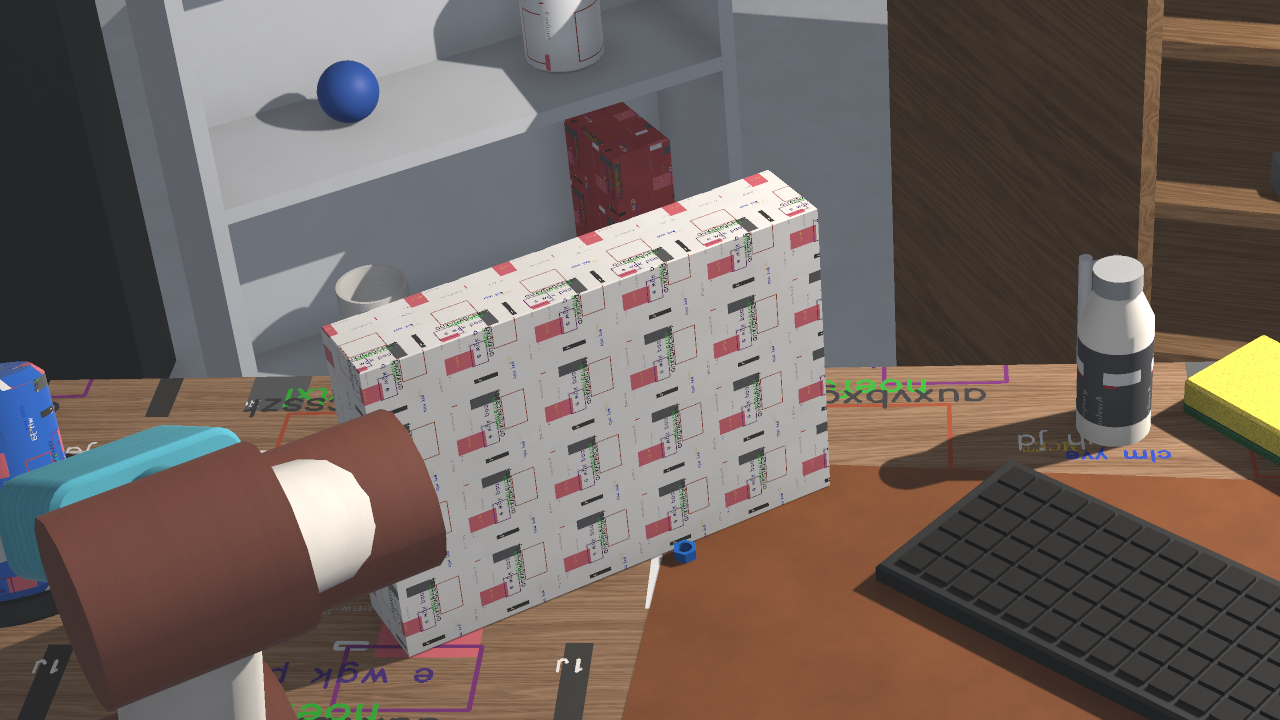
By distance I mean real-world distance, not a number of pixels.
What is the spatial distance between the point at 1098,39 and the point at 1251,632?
705 mm

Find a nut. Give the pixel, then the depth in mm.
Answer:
[682, 549], 1479 mm

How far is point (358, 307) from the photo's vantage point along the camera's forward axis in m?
2.31

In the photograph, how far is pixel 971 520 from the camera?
1.46 m

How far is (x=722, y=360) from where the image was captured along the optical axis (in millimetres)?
1429

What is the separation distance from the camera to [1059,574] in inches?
55.50

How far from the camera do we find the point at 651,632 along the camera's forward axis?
1423 millimetres

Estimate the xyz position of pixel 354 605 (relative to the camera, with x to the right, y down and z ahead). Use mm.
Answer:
(-169, 145, 1464)

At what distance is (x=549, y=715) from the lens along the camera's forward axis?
137.3cm

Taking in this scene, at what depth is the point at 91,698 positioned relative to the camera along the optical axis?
1415 mm

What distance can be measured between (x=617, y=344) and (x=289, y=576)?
468 mm

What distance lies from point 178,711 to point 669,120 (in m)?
1.55

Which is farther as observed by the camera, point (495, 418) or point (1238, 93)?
point (1238, 93)

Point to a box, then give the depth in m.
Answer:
[599,399], 1.397 m

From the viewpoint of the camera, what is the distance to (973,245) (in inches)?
89.44

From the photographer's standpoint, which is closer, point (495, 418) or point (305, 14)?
point (495, 418)

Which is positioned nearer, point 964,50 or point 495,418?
point 495,418

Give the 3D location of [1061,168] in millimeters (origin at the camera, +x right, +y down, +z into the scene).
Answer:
(351, -159, 2060)

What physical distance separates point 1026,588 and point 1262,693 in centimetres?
14.9
